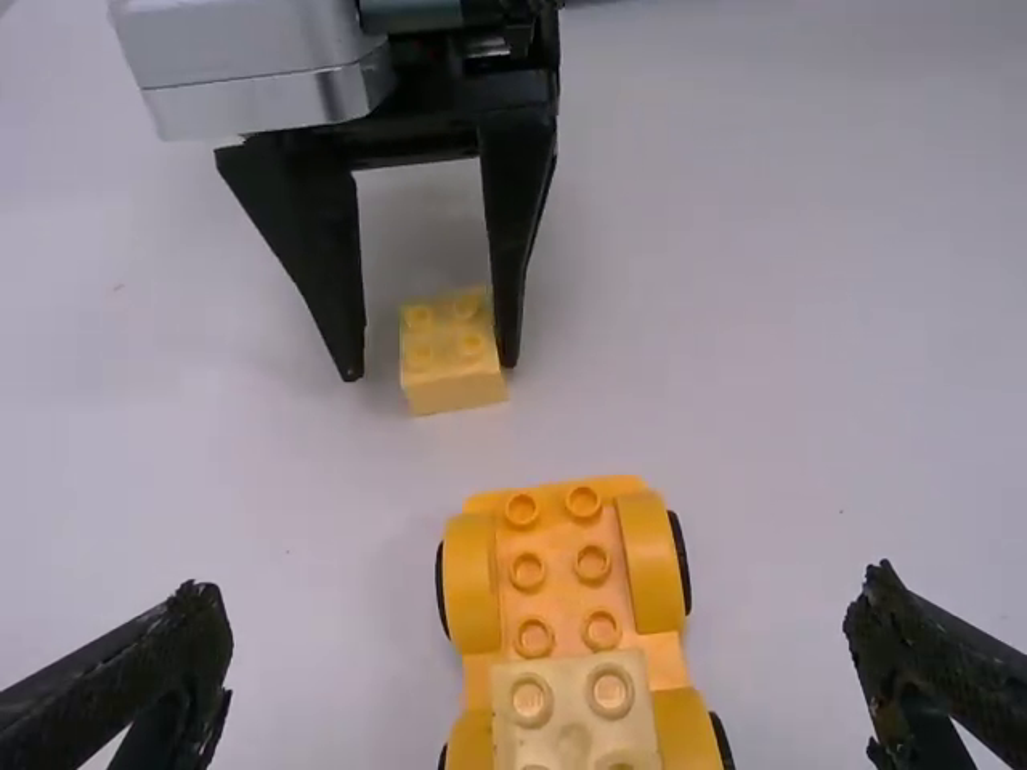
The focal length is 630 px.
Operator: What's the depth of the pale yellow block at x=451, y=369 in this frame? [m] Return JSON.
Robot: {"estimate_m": 0.199}
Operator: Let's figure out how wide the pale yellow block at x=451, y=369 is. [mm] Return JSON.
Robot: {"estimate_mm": 30}
